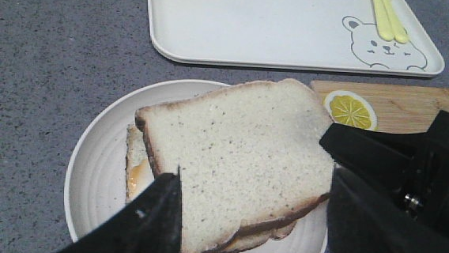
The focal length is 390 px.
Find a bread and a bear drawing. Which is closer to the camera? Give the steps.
Bread: pixel (241, 142), depth ≈ 26.5 cm
Bear drawing: pixel (371, 49), depth ≈ 49.6 cm
Compare the depths: 26.5 < 49.6
Closer: bread
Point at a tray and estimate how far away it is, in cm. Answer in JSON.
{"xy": [281, 3], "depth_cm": 50.1}
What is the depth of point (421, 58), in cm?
51.8
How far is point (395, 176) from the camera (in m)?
0.247
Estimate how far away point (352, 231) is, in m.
0.097
